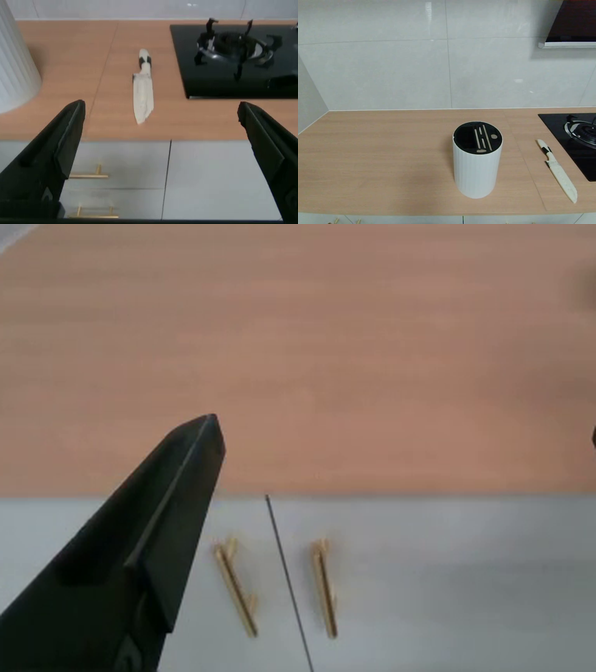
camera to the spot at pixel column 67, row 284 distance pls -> 64.1 centimeters
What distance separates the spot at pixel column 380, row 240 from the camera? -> 66.6 centimeters
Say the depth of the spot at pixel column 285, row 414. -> 42.0 centimeters
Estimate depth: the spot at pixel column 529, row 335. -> 46.9 centimeters
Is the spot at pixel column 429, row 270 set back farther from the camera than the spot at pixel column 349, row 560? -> Yes
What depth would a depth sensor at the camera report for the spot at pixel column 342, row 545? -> 40.5 centimeters
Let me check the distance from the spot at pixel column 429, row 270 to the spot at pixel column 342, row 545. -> 36.2 centimeters
